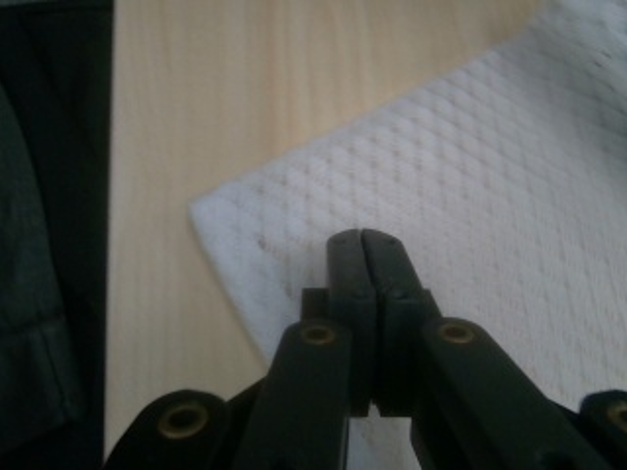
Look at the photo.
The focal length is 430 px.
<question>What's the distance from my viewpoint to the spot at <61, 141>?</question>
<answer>Around 7.3 in.</answer>
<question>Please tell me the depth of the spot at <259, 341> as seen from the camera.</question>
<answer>About 3.8 in.</answer>
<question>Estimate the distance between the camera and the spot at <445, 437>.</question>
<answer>Somewhere near 2.4 in.</answer>
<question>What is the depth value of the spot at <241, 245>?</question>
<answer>It's 4.3 in away.</answer>
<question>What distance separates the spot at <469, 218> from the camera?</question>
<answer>Estimated at 4.5 in.</answer>
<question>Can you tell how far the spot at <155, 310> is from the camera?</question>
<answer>4.7 in or so.</answer>
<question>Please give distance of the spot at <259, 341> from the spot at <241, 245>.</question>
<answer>~1.0 in</answer>
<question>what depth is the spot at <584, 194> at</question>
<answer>Approximately 4.6 in.</answer>
